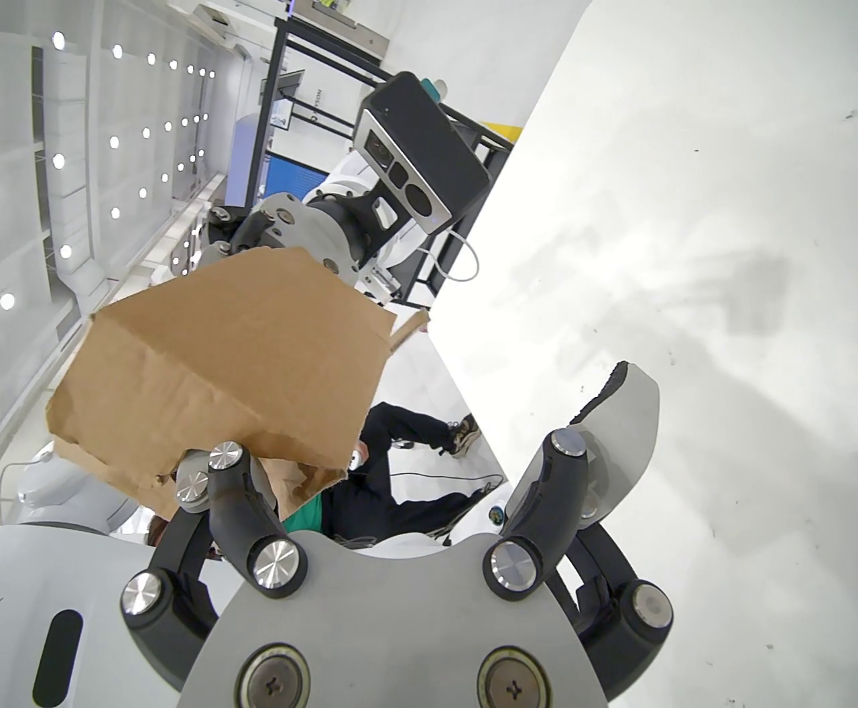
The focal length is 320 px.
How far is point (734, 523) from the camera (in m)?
0.220
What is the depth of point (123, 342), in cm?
9.0
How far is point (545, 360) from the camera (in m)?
0.410
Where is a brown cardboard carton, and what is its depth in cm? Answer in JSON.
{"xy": [260, 350], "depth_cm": 11.4}
